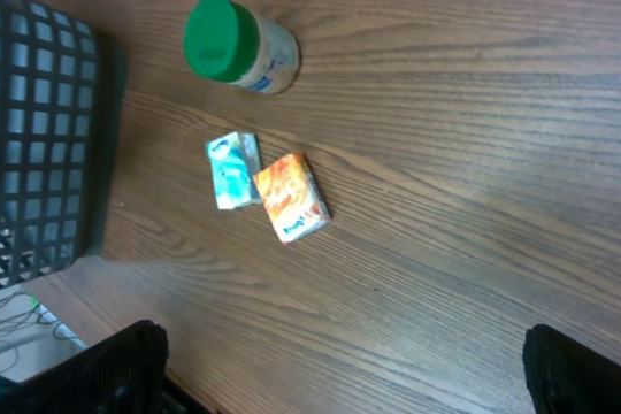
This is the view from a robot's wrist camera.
Where does the snack bag at 284,182 sit, left or right, with respect to the gripper? left
How much should the hand move in the plane at right angles to the fingers to point right at the jar (inches)? A rough figure will do. left 4; up 2
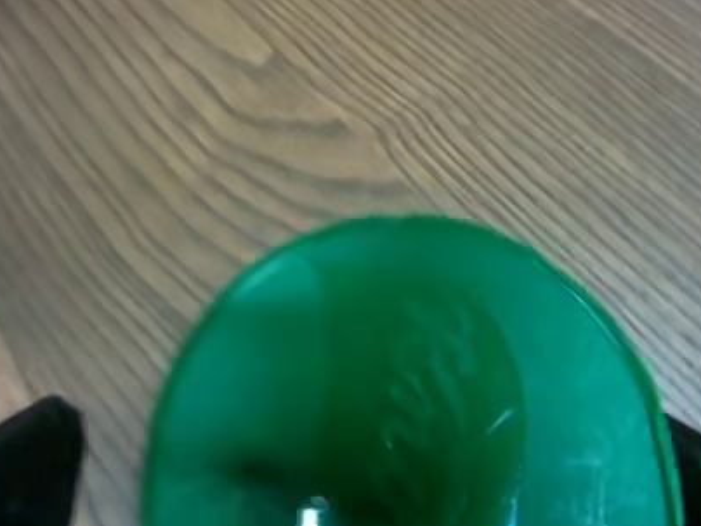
How much should the hand move in the plane at right angles to the fingers to point right at the green lid at 410,393 (inches)? A rough figure will do. right 0; up 1
